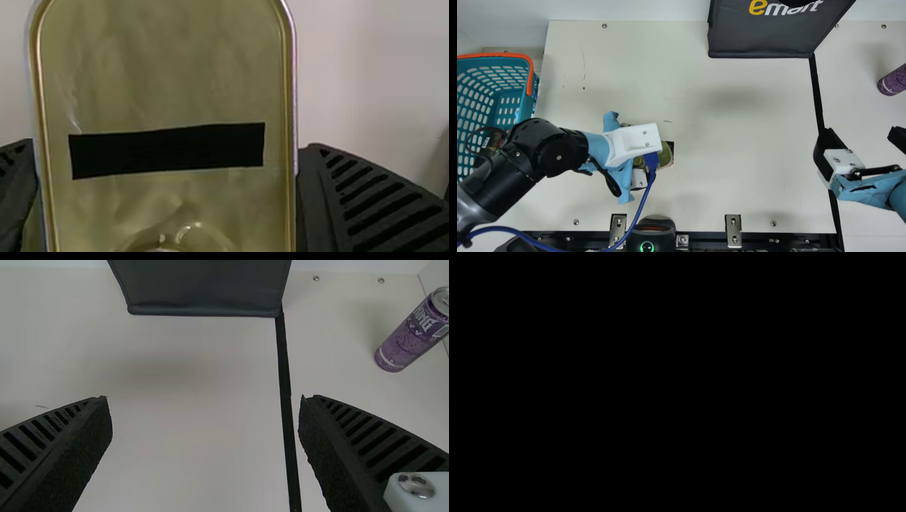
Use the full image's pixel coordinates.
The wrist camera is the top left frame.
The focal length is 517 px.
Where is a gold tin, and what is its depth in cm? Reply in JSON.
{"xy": [169, 91], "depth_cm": 11.4}
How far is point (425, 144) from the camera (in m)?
0.255
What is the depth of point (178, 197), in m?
0.117
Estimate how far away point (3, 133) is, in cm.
24.9
